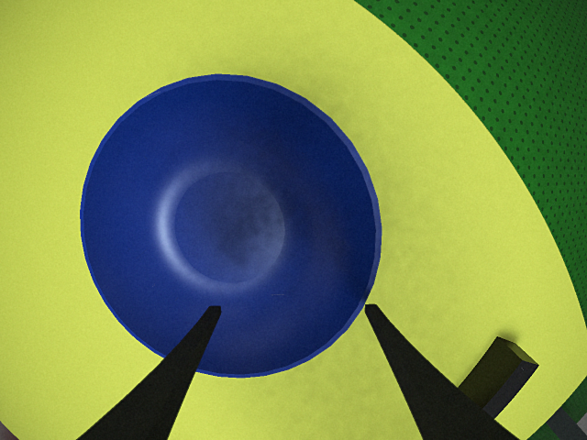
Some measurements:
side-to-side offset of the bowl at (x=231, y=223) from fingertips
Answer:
3.6 centimetres to the left
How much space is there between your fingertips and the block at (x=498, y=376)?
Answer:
19.5 centimetres
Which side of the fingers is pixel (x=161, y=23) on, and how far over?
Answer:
8.6 centimetres to the left
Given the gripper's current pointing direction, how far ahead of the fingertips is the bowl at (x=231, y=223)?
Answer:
4.2 centimetres
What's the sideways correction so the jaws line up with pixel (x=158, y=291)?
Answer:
8.4 centimetres to the left
